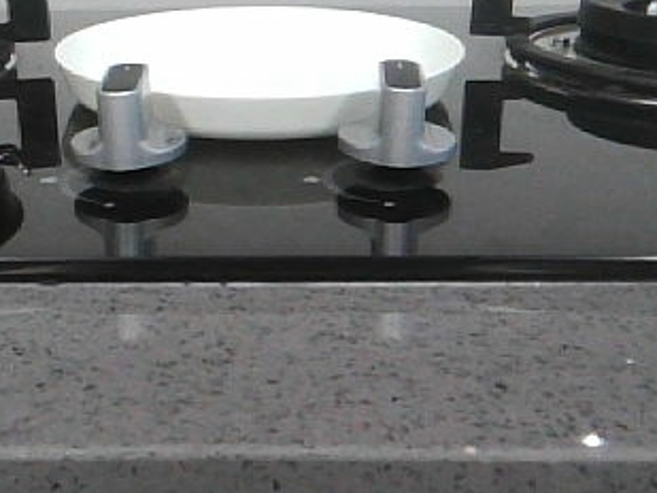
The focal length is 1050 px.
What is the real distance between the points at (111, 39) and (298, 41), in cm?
10.1
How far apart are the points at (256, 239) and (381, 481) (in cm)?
63.5
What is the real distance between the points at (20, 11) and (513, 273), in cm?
32.5
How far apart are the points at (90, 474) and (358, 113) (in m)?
0.213
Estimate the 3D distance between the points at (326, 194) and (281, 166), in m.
0.021
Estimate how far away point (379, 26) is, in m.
0.530
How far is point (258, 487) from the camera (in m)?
0.235
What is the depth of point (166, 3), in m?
0.790
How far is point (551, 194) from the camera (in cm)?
83.5
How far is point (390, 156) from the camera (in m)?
0.350
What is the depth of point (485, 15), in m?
0.529
